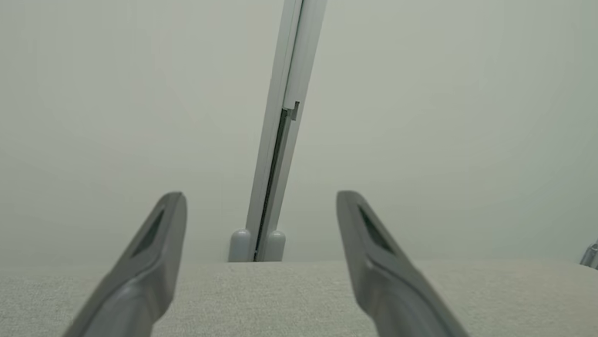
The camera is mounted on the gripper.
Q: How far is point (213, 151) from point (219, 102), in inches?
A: They're about 3.4 in apart.
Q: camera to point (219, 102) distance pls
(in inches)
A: Roughly 24.8 in.
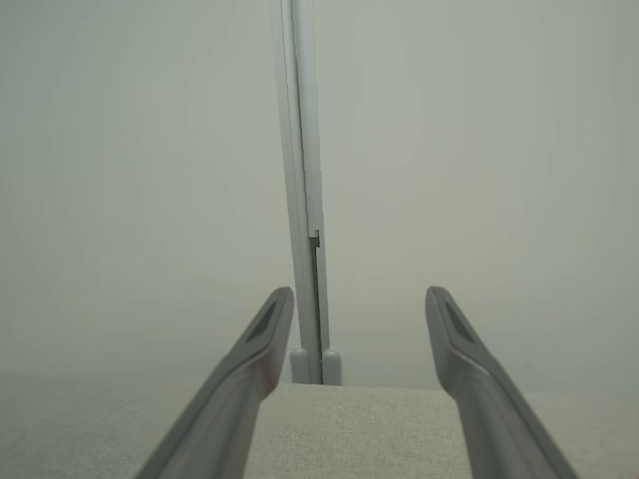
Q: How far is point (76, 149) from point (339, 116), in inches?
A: They're about 21.0 in apart.
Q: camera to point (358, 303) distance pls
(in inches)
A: Roughly 25.7 in.
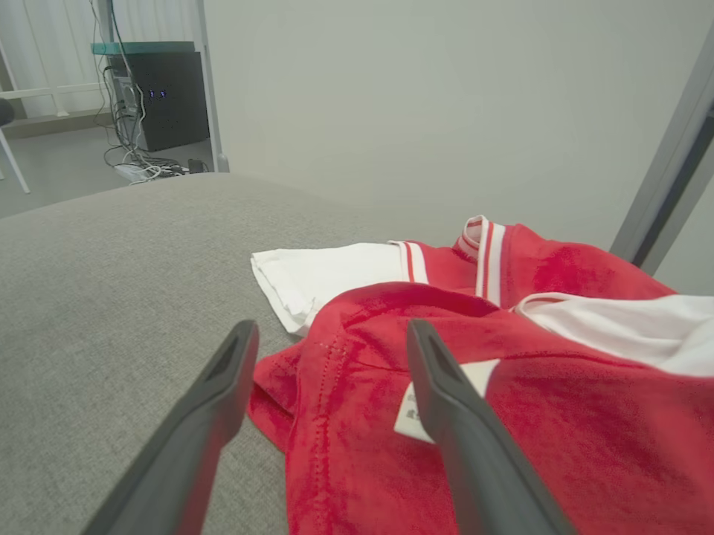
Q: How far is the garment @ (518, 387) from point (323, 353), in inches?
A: They're about 2.7 in apart.
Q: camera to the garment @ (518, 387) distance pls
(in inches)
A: Roughly 4.4 in.
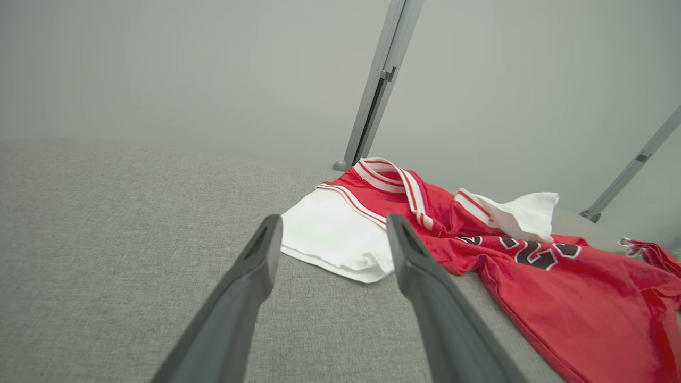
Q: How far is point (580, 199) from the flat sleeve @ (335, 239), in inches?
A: They're about 48.1 in apart.
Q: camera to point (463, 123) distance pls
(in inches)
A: Roughly 28.6 in.
